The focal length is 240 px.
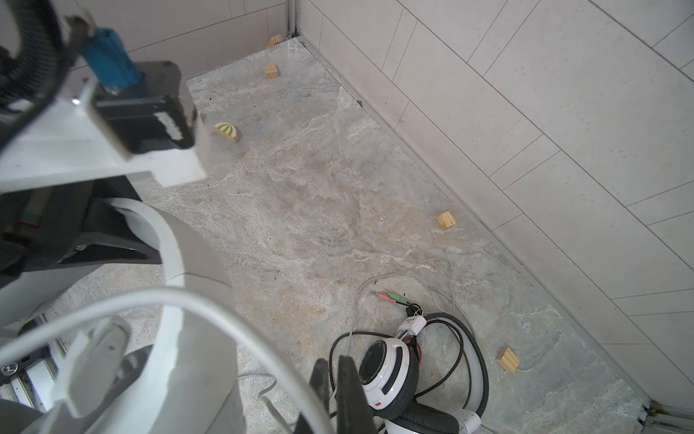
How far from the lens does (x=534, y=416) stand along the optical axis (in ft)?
1.444

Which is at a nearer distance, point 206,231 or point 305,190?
point 206,231

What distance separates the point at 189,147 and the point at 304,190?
0.395 meters

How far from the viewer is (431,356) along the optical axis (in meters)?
0.444

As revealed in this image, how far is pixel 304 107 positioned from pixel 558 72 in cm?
46.6

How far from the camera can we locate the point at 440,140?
55.7 cm

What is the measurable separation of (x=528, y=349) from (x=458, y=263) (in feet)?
0.653

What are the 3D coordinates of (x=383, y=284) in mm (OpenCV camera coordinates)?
(95, 93, 473)

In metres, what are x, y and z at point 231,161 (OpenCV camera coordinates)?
(-0.213, -0.140, 0.505)

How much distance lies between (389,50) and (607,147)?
1.374ft

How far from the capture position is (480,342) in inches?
18.45

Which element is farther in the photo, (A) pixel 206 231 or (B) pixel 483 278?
(B) pixel 483 278

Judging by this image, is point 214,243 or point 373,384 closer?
point 373,384

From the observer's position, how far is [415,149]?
23.66 inches

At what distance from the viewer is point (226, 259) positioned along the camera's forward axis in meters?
0.437

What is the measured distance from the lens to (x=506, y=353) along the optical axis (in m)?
0.456

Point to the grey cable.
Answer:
(169, 297)

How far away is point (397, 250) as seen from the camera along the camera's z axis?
1.649 feet
